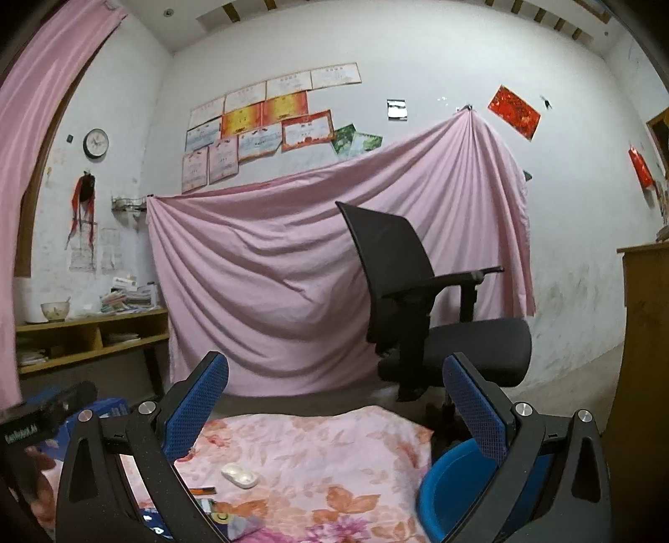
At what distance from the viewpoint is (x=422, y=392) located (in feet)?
1.846

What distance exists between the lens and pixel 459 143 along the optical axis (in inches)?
41.09

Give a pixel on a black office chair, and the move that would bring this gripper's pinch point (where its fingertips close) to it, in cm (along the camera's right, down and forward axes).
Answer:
[422,309], offset (19.4, 3.1, 39.6)

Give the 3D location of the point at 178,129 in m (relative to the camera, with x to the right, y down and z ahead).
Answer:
(-1.047, -1.019, 1.310)

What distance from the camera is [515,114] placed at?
3.329ft

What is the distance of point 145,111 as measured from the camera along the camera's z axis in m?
1.279

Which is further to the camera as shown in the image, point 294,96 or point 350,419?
point 294,96

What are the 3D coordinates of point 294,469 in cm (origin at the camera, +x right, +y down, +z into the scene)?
(-4.7, 24.1, 25.7)

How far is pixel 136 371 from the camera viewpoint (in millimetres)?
1151

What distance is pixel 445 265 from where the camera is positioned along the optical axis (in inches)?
41.27

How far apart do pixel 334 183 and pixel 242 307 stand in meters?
0.692

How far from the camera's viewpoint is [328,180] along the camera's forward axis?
1076 mm

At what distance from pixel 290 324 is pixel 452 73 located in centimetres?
172.9

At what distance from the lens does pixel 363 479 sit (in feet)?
0.706

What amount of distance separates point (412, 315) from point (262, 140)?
1.202 metres

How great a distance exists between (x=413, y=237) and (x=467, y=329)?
0.430 meters

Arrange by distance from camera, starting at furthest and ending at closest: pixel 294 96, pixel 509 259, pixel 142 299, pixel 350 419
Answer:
pixel 294 96
pixel 142 299
pixel 509 259
pixel 350 419

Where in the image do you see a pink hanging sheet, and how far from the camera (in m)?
[293, 267], 1.107 m

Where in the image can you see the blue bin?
(456,489)

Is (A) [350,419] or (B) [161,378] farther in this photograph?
(B) [161,378]

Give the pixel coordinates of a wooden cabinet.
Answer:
[644, 376]
